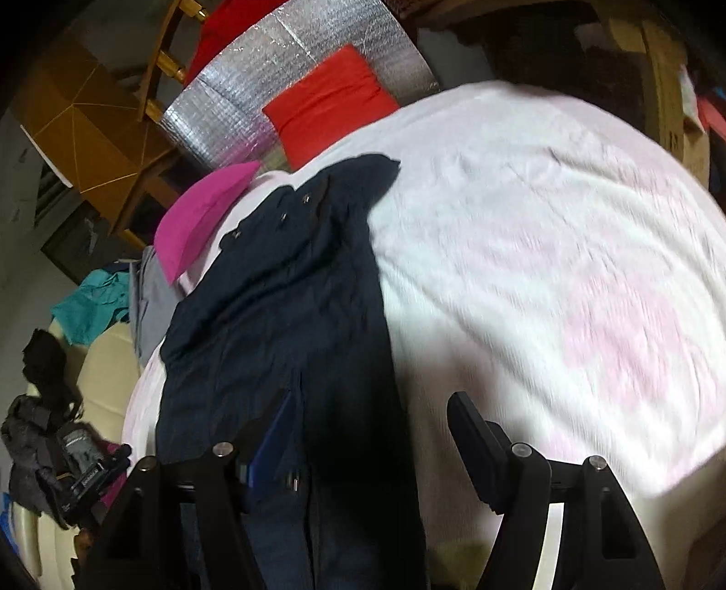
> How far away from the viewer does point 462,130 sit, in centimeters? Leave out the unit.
35.4
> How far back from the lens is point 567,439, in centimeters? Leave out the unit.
11.1
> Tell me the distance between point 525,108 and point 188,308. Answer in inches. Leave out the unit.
24.8
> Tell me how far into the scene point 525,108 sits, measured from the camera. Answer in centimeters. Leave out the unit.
31.0
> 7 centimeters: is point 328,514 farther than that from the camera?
Yes.
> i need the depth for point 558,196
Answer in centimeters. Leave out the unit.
19.6
